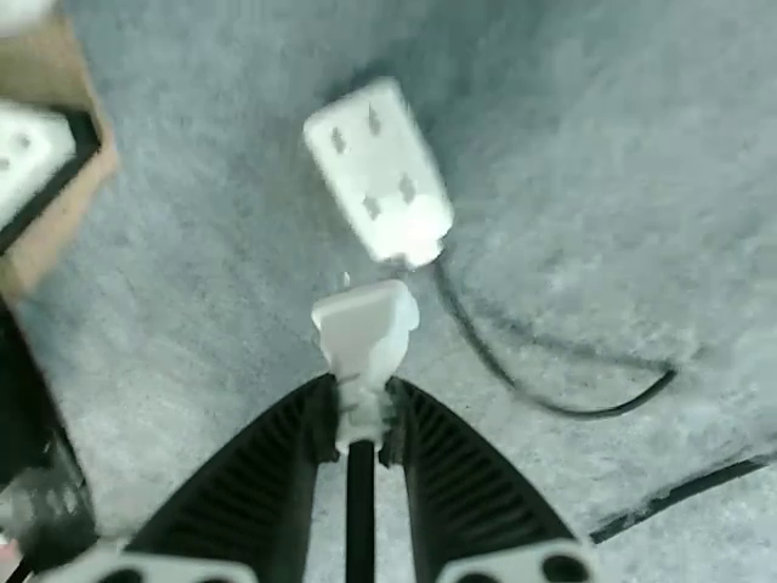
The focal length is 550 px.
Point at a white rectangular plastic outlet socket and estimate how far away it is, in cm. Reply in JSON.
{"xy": [368, 146], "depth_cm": 16.0}
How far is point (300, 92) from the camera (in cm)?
17.2
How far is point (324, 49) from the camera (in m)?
0.169
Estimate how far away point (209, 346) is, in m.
0.194
